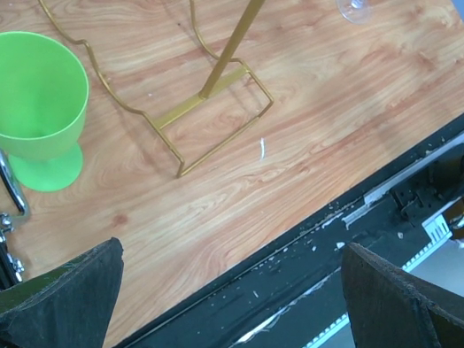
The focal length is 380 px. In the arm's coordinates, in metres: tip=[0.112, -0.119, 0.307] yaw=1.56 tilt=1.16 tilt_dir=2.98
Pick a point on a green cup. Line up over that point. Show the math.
Green cup: at (21, 75)
Spot straight below the gripper: (137, 282)
Error right in the image ≈ -0.120 m
Error up in the image ≈ 0.157 m
Image right, in the arm's axes = (cos(yaw), sin(yaw)) = (cos(1.56), sin(1.56)) = (0.011, 1.000)
Image up, in the arm's axes = (-sin(yaw), cos(yaw)) = (-1.000, 0.011)
Move = error right × image right + error up × image up = -0.120 × (0.011, 1.000) + 0.157 × (-1.000, 0.011) = (-0.158, -0.118) m
Goal = tip + move = (0.112, -0.119) + (-0.158, -0.118) = (-0.046, -0.237) m
Distance to move = √((-0.158)² + (-0.118)²) = 0.197 m
Lined up before the move (within 0.02 m)? 0.197 ≥ 0.02, so no
